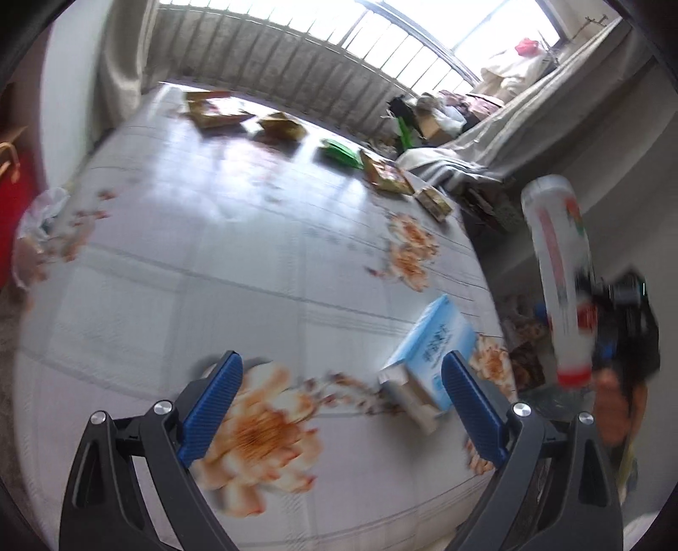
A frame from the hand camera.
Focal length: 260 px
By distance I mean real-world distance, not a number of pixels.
the point at (270, 100)–the point at (340, 382) distance	207 centimetres.
the point at (202, 213) observed depth	22 centimetres.
the point at (443, 75) depth estimate	142 centimetres.
depth reading for the point at (340, 382)	21 centimetres.
depth reading for the point at (270, 100)	156 centimetres.
